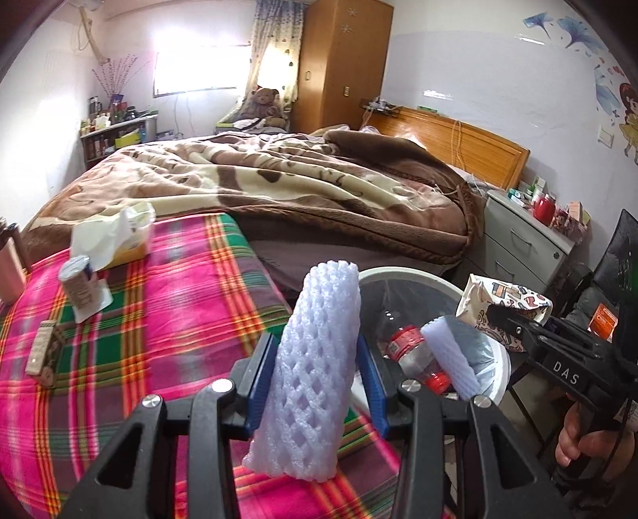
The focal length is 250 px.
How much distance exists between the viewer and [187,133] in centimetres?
205.4

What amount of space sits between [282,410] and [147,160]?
51.19 inches

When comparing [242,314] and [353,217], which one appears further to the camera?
[353,217]

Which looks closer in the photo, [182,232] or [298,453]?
[298,453]

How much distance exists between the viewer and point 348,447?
0.488ft

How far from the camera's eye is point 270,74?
1969 millimetres

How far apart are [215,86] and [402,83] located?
70.64 inches

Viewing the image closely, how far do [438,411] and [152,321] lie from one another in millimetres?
267

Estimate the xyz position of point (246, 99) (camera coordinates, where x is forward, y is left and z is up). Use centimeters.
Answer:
(201.1, 70.5, 160.9)

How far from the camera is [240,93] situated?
201.5 cm

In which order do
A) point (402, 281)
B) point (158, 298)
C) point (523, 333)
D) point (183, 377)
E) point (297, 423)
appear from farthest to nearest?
point (402, 281) > point (158, 298) > point (183, 377) > point (523, 333) > point (297, 423)

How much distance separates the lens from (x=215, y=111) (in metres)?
2.067

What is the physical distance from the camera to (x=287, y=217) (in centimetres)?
49.8

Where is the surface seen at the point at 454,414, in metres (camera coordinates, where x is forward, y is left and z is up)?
(0.060, -0.046, -0.050)

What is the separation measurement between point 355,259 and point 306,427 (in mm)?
534

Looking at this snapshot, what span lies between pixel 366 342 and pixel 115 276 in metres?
0.338

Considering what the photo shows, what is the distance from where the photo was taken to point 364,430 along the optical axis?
16.4 cm

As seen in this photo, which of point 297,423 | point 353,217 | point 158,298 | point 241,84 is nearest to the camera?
point 297,423

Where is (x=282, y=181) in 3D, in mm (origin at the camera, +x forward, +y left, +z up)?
(680, 103, 225)

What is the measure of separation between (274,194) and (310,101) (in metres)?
1.775

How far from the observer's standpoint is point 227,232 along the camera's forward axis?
372 mm

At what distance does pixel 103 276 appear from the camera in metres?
0.249

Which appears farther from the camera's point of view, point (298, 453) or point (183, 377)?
point (183, 377)
